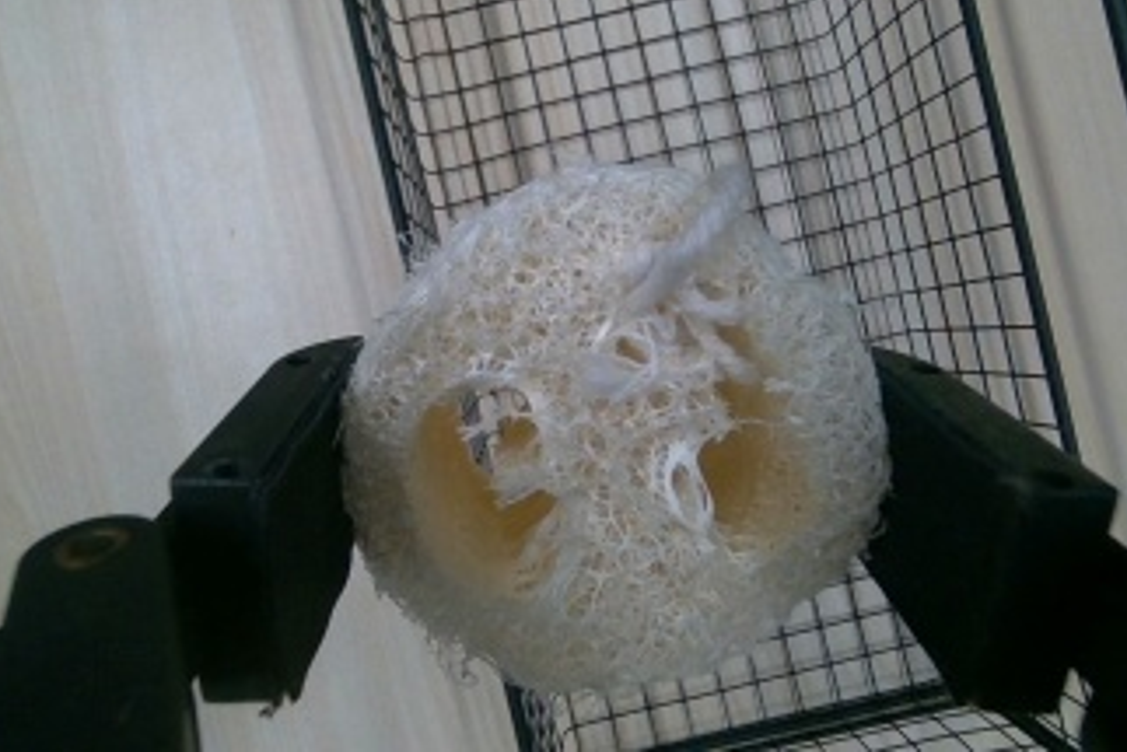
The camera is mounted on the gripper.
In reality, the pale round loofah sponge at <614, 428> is 51 mm wide.
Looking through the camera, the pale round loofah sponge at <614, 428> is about 70 mm away.
